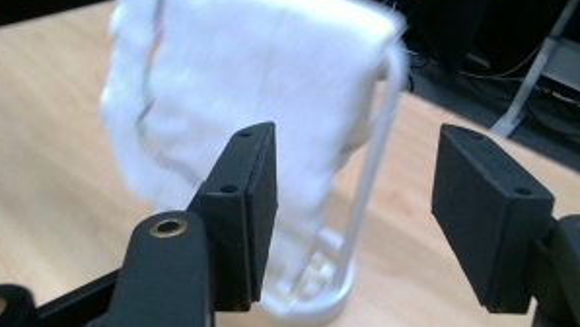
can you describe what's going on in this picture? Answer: a white towel is draped over a white stand on a light wooden table, and it looks a bit blurry. two black gripper fingers are in the foreground, with a dark floor and some cables in the background.
The towel near (232, 76) is how far from the camera? Reply in plain English. Answer: Seen from the camera, the towel near (232, 76) lies at a depth of 19.7 cm.
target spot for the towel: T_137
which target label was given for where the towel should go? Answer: T_137
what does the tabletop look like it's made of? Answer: light wood or wood-look laminate
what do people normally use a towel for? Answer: it's normally used for drying or wiping things.
